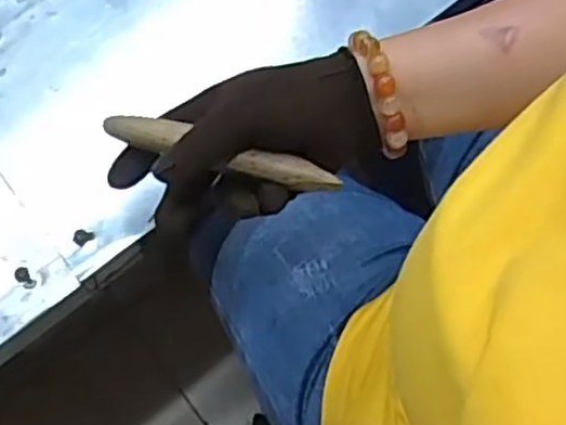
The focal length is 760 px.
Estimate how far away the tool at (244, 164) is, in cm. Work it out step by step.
Opposite edges: (104, 120), (341, 185)
Real span across the view ≈ 13.5 cm
Span in pixels = √((341 - 104)² + (185 - 120)²) = 246 px
Distance = focal length × real span / span in pixels = 760 × 13.5 / 246 = 41.7 cm
